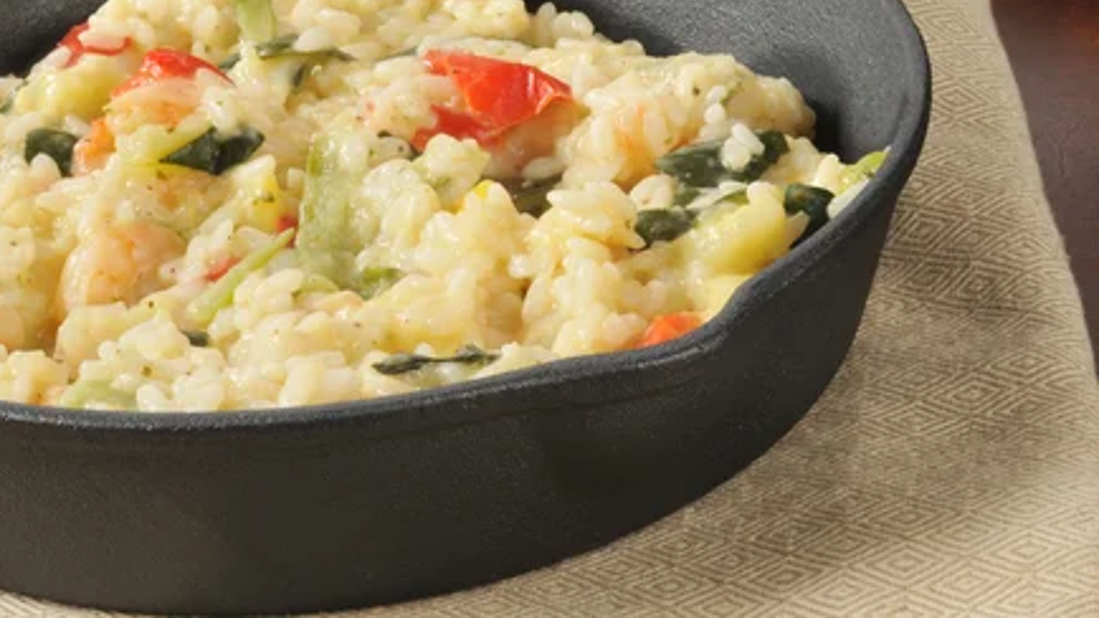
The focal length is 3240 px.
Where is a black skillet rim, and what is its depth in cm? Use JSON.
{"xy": [310, 419], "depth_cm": 44.8}
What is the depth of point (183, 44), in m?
0.597
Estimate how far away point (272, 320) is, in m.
0.504
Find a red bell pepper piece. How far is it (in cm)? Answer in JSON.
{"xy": [489, 94], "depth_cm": 55.6}
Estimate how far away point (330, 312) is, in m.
0.511
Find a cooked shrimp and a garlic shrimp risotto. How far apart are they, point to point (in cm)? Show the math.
Cooked shrimp: pixel (117, 264), depth ≈ 53.2 cm
Garlic shrimp risotto: pixel (292, 193), depth ≈ 55.3 cm
Difference in the image plane ≈ 3.1 cm
Depth difference = 55.3 − 53.2 = 2.1 cm
Distance = √(difference in the image plane² + depth difference²) = √(3.1² + 2.1²) = 3.7 cm
